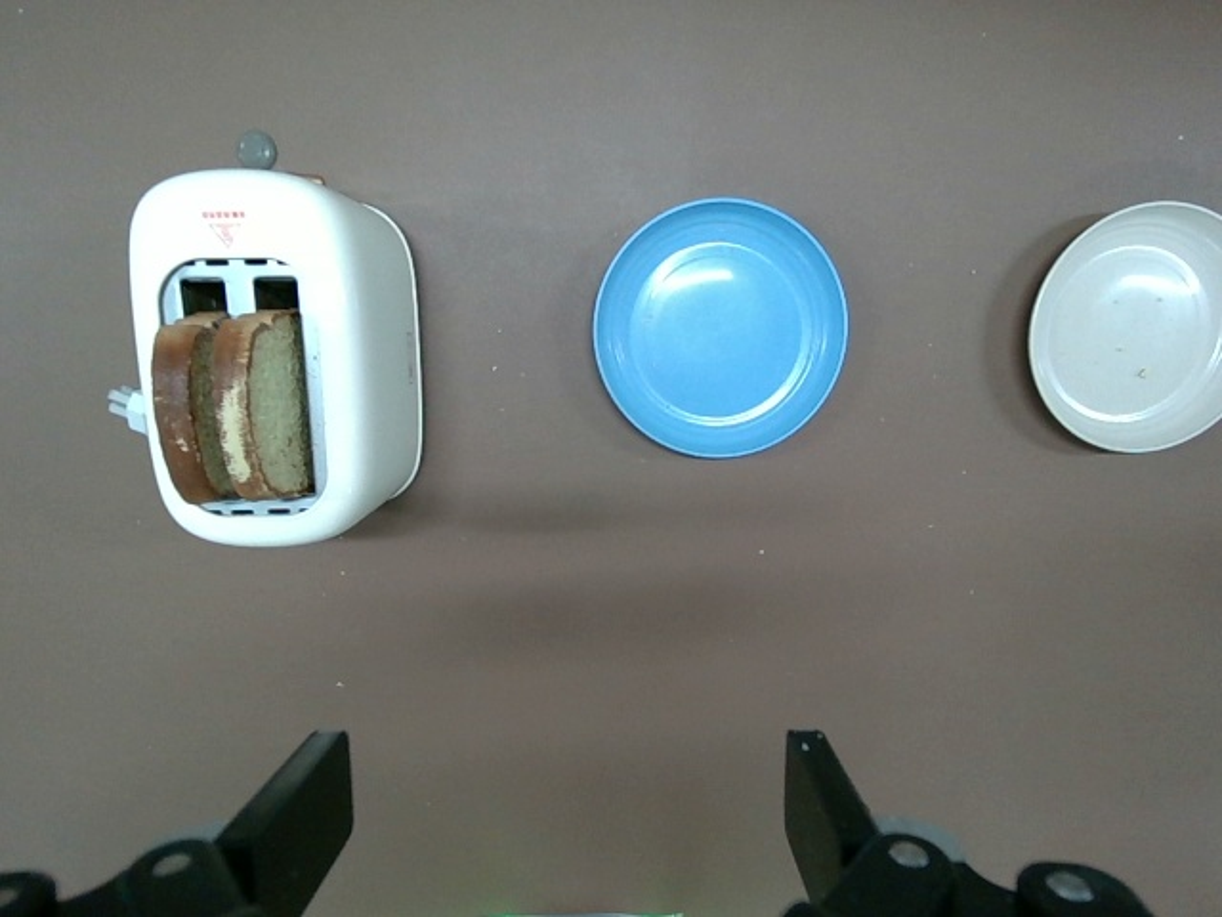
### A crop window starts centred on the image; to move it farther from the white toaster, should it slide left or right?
right

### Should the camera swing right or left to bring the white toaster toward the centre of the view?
left

